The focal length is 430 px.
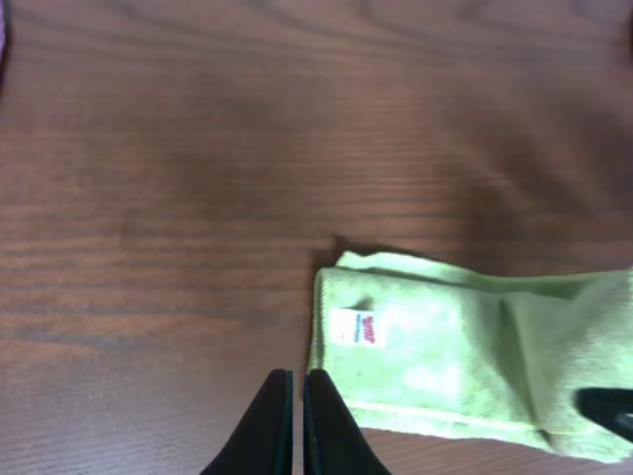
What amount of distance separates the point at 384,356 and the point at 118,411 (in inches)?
6.25

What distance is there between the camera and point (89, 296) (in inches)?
9.63

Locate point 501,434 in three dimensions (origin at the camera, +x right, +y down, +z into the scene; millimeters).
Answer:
(123, 131, 289)

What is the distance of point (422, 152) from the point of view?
0.341 metres

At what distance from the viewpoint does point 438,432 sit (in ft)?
0.912

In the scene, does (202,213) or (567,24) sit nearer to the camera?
(202,213)

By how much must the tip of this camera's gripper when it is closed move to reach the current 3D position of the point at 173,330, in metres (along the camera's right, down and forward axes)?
(-0.081, 0.022, 0.159)

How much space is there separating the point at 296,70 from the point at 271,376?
28.5 cm

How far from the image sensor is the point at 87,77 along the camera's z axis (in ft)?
0.911

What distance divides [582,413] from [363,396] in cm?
11.1

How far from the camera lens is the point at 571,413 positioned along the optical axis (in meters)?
0.223

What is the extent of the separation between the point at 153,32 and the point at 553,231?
1.138 feet

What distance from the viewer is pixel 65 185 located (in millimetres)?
256

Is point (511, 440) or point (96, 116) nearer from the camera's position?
point (96, 116)

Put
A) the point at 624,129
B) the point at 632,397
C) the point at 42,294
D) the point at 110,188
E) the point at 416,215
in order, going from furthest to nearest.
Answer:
the point at 624,129 → the point at 416,215 → the point at 110,188 → the point at 42,294 → the point at 632,397

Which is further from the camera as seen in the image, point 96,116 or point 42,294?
point 96,116

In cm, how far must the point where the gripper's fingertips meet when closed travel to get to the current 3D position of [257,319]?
17.9

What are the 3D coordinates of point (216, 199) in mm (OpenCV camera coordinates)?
(-67, -25, 282)

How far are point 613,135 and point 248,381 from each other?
398 mm

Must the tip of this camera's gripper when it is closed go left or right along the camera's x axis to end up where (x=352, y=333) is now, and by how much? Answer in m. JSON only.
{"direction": "right", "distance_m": 0.028}

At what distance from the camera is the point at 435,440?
0.936ft

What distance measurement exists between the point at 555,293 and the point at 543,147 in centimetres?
13.4

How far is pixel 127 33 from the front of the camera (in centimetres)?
29.4

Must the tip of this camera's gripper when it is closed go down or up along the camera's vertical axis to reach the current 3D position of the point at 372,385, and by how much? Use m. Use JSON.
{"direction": "down", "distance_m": 0.056}

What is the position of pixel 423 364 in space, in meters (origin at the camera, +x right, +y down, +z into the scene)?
(0.067, 0.080, 0.273)

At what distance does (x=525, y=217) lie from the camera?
1.164 feet

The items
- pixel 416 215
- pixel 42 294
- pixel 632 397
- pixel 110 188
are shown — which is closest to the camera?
pixel 632 397
